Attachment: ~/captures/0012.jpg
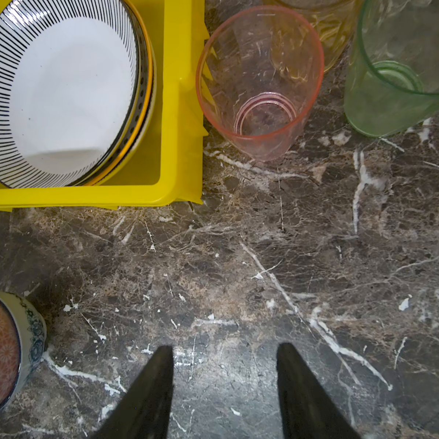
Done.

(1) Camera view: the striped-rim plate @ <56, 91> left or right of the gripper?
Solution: left
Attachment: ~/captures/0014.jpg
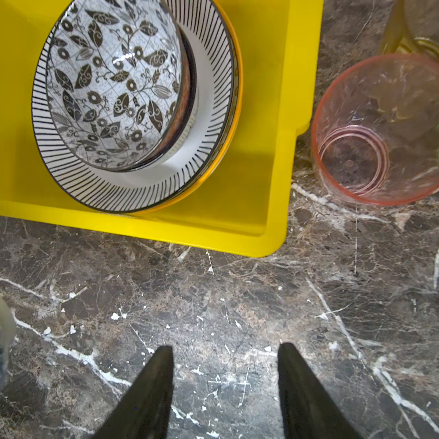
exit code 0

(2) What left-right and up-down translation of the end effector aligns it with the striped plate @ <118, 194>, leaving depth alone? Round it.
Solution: left 4 in, then up 0 in
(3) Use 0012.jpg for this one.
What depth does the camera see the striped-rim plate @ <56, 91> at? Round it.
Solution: about 11 in
